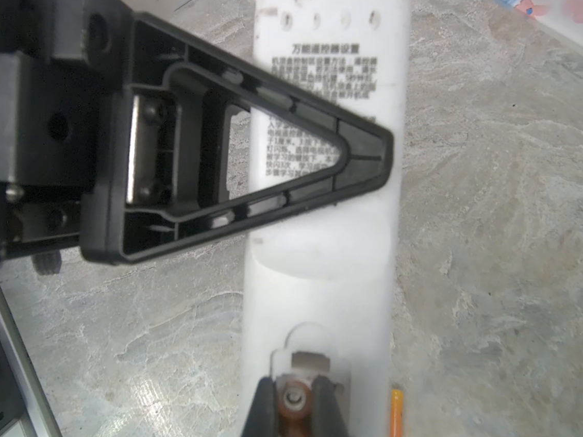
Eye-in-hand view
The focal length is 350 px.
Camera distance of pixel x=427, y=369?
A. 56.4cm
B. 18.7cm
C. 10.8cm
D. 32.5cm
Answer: D
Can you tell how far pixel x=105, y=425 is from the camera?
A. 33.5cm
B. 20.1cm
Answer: A
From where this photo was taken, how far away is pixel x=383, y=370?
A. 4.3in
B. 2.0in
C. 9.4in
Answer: A
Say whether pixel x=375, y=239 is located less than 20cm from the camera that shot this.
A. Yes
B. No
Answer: A
